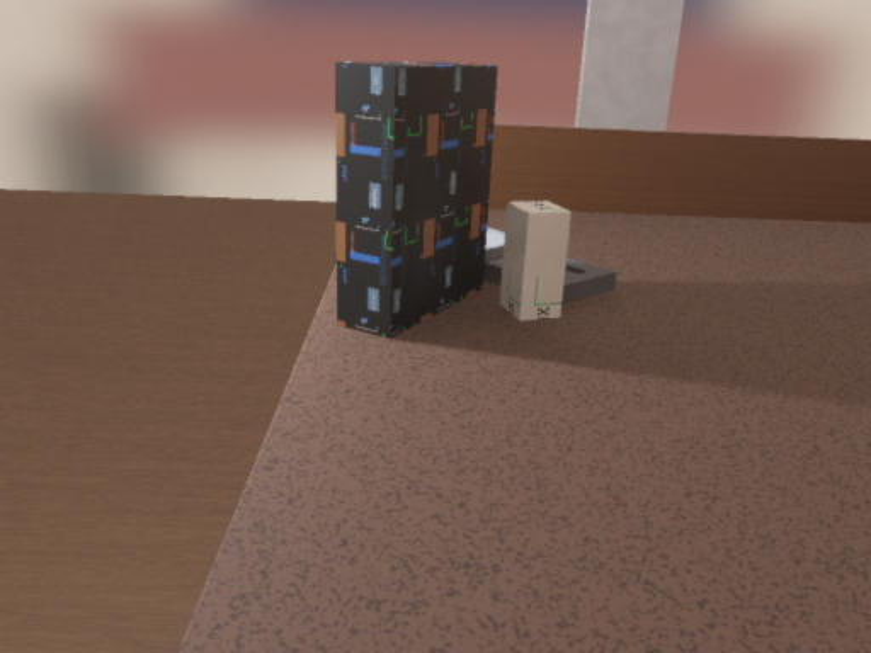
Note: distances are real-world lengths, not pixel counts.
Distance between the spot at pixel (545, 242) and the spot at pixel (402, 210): 151mm
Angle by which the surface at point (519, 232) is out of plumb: 1°
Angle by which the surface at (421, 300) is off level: 90°
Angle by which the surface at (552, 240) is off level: 90°
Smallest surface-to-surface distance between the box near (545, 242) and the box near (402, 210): 38mm
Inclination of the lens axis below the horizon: 21°
